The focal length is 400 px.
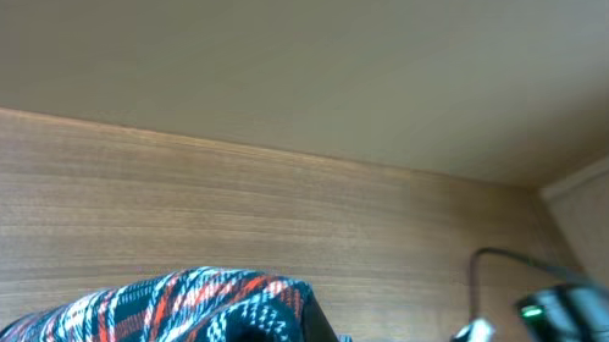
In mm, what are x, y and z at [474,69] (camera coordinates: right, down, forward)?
(255, -153, 602)

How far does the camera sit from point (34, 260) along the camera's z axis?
1.441ft

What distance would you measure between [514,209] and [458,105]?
0.377 m

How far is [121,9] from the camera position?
0.437m

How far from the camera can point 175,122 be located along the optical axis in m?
0.606

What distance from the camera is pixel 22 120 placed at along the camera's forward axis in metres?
0.530

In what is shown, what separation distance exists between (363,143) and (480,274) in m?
0.325

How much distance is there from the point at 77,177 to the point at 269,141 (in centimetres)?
29.7

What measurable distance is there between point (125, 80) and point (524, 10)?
0.533 meters

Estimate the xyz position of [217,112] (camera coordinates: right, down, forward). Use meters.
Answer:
(-0.132, -0.088, 0.602)

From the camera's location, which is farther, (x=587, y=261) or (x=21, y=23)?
(x=587, y=261)

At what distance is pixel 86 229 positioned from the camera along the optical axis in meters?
0.484

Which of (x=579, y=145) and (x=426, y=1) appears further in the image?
(x=579, y=145)

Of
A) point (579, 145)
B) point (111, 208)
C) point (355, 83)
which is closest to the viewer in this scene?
point (111, 208)

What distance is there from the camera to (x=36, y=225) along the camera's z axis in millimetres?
461

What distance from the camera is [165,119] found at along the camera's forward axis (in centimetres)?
59.5

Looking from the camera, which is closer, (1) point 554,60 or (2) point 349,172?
(1) point 554,60

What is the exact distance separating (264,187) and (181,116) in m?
0.169

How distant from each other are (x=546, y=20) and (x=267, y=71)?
38.1 cm

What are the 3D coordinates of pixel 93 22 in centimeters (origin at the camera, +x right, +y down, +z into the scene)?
(-24.2, -17.0, 44.6)

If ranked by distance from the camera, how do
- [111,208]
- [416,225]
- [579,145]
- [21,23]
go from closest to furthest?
[21,23] < [111,208] < [416,225] < [579,145]

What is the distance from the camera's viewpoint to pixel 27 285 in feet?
1.384

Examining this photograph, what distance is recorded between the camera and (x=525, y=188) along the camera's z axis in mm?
980
